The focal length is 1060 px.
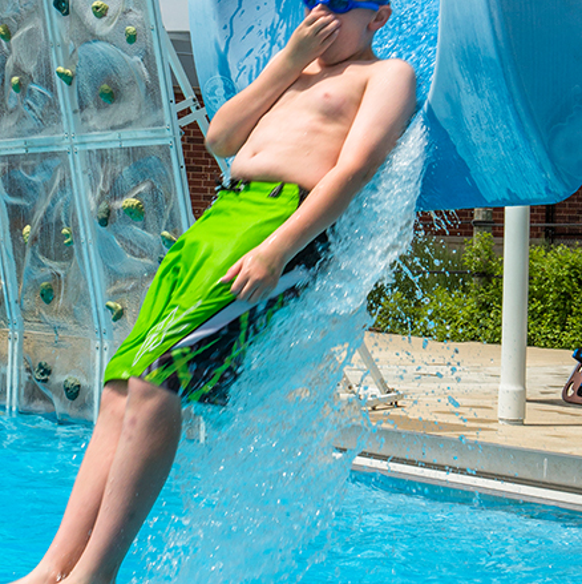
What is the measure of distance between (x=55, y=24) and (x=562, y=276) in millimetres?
6385

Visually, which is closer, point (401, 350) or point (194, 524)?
point (194, 524)

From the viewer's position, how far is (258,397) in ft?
9.64

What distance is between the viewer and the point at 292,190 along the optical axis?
98.5 inches

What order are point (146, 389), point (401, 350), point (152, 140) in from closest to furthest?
point (146, 389)
point (152, 140)
point (401, 350)

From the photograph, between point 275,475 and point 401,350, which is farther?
point 401,350

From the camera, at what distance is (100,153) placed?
660 cm

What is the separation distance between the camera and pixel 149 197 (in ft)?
20.9

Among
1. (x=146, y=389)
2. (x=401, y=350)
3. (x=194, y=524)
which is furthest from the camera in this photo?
(x=401, y=350)

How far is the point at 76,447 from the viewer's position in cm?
651

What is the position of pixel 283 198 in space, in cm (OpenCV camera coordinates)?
(-2, -22, 249)

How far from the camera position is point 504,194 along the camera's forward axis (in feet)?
8.42

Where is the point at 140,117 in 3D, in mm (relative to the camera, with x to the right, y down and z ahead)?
(-902, -1041, 6299)

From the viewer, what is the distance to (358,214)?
268cm

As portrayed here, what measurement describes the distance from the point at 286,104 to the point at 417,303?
9.55 m

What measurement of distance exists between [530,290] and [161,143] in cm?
604

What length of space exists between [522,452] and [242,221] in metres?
3.12

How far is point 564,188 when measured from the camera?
8.09 ft

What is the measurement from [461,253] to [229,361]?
11.3 metres

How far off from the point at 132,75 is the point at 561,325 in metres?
6.35

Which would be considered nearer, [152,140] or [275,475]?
[275,475]

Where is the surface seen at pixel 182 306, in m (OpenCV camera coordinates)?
(-0.25, 0.03, 2.44)

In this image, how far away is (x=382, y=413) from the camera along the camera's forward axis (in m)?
6.47
